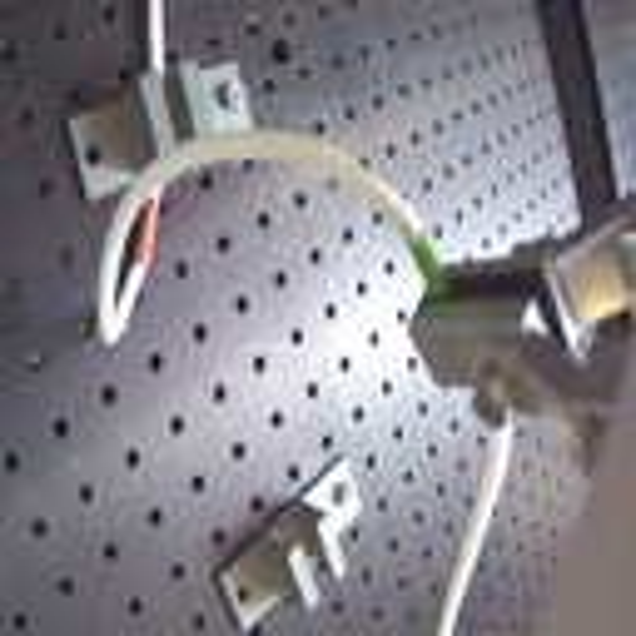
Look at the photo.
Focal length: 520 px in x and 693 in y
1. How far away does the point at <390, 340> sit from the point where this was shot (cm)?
Its depth is about 31.9cm.
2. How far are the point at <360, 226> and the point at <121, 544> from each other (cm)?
Around 18.5cm.
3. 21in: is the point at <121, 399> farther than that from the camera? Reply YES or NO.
NO
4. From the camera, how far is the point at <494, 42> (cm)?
I'd estimate 38.3cm.
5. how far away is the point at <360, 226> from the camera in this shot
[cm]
That's 30.3cm.
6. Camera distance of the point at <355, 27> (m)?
0.299m.
